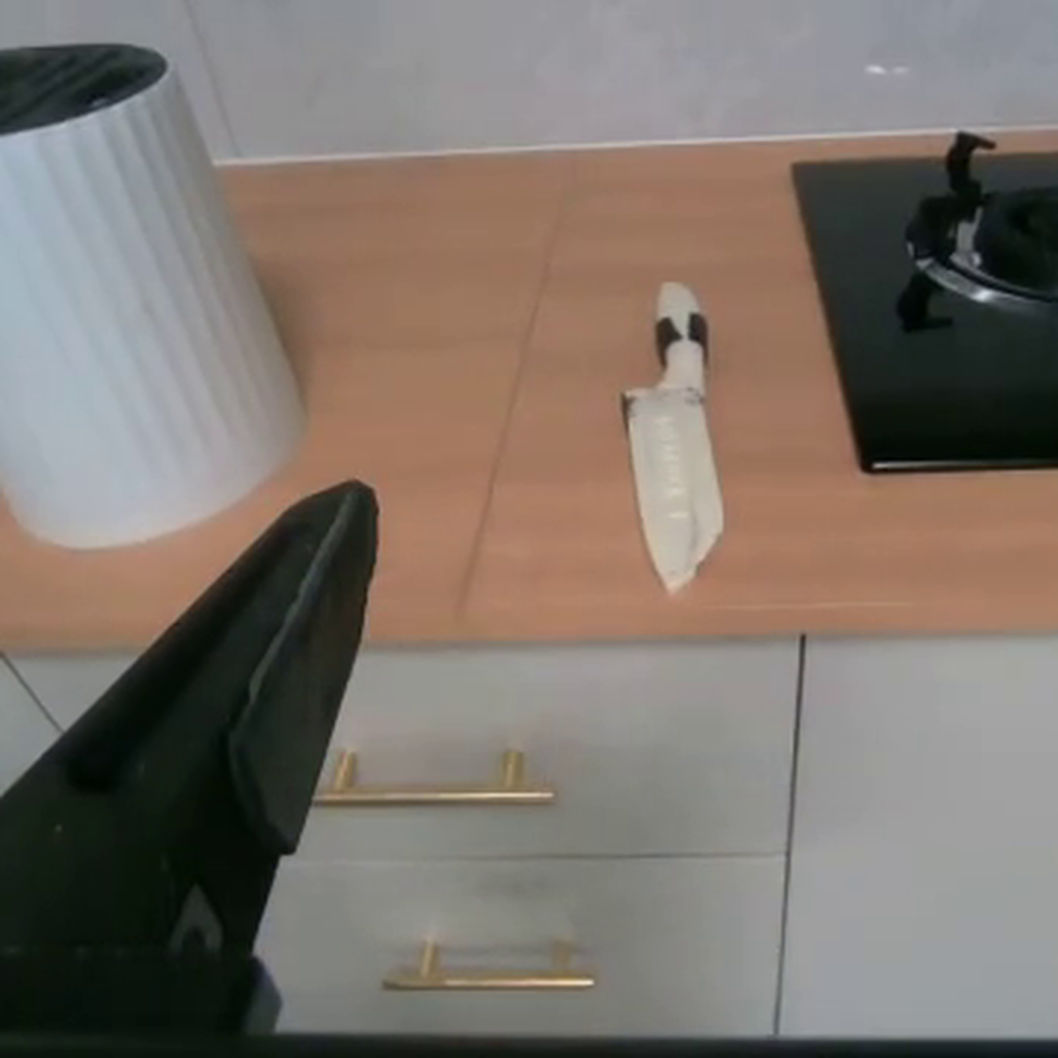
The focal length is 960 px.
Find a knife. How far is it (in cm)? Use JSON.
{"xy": [677, 442], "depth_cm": 49.5}
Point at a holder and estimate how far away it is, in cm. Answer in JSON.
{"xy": [60, 280], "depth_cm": 38.8}
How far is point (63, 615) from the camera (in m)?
0.440
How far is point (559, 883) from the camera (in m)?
0.625
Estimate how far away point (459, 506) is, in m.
0.482
